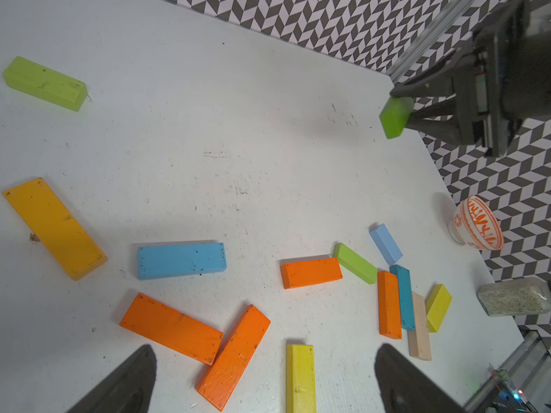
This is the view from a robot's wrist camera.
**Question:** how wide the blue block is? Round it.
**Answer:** Approx. 3 centimeters.

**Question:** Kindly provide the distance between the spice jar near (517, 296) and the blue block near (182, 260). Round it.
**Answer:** Approx. 58 centimeters.

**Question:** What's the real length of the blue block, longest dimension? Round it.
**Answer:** Approx. 9 centimeters.

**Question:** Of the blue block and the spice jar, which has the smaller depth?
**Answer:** The blue block.

